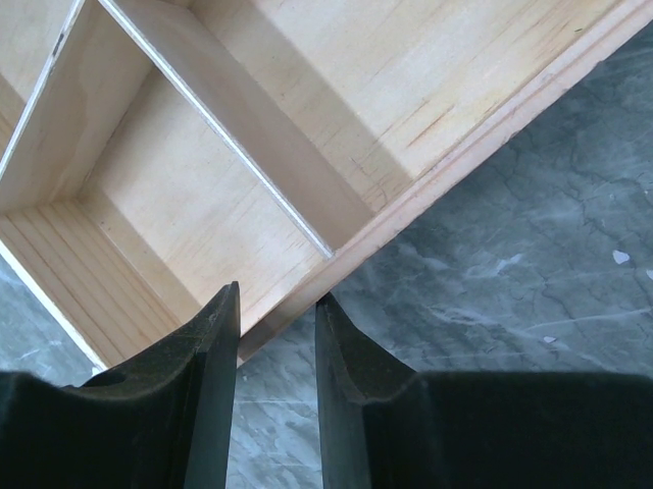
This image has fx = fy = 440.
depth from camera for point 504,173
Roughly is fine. approximately 15cm
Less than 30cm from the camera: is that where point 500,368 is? yes
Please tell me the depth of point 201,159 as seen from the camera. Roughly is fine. approximately 18cm
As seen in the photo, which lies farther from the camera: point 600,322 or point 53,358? point 53,358
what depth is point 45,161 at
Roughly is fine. approximately 17cm
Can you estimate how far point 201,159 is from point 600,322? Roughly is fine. approximately 16cm
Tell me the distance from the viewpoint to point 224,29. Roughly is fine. approximately 16cm
